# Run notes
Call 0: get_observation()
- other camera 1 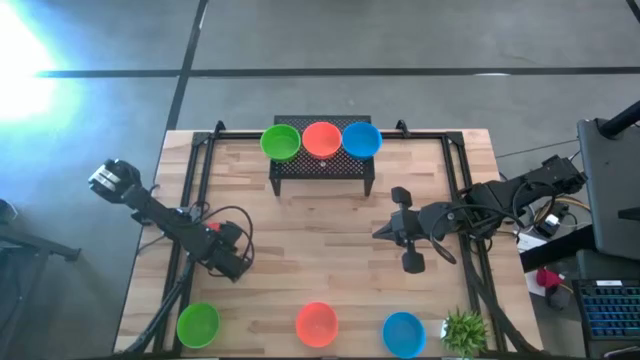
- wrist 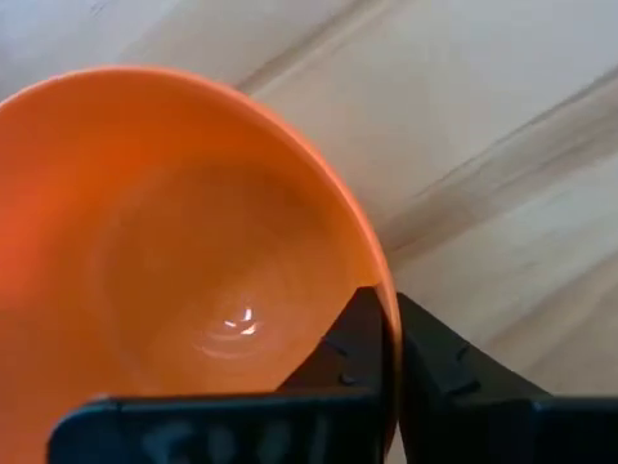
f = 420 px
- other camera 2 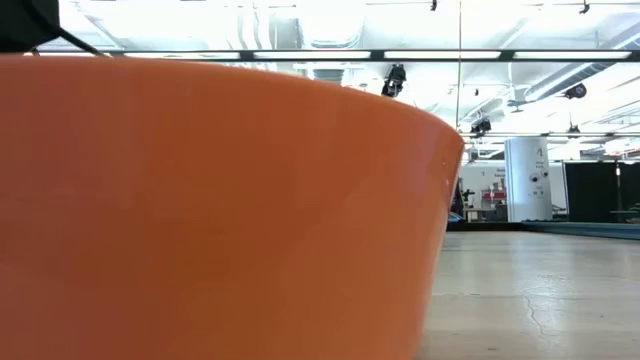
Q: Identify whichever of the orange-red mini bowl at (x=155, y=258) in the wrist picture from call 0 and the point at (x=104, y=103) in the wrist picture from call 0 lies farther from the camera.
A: orange-red mini bowl at (x=155, y=258) in the wrist picture from call 0
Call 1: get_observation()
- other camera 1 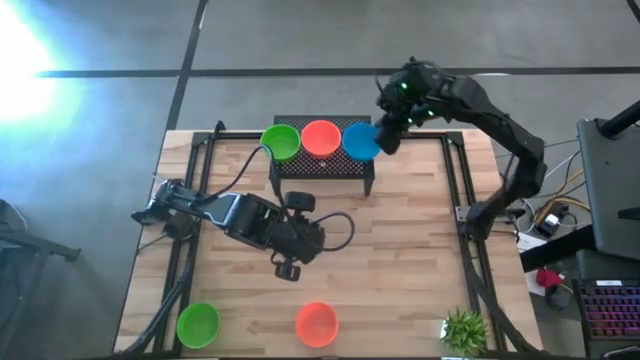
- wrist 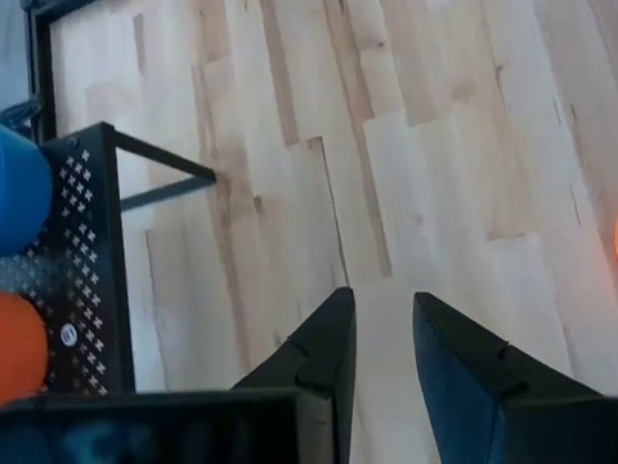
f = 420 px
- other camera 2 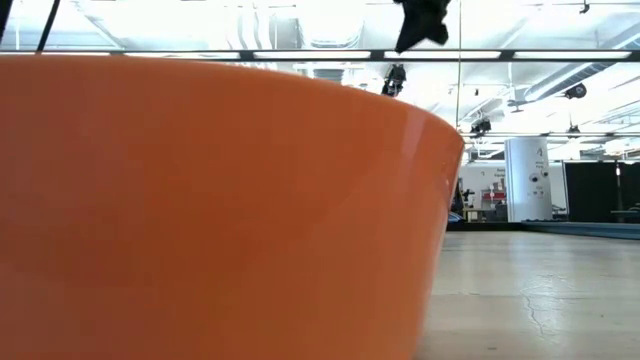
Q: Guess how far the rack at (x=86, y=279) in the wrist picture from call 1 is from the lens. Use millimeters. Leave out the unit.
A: 321
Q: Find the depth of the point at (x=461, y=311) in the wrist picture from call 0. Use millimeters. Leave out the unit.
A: 128
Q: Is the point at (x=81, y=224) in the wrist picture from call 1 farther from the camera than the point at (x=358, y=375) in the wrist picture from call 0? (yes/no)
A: yes
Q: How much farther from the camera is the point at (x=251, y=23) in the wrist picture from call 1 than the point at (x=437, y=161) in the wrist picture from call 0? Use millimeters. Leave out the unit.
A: 362
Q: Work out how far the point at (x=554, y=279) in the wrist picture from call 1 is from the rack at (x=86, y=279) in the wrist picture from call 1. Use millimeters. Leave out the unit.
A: 369
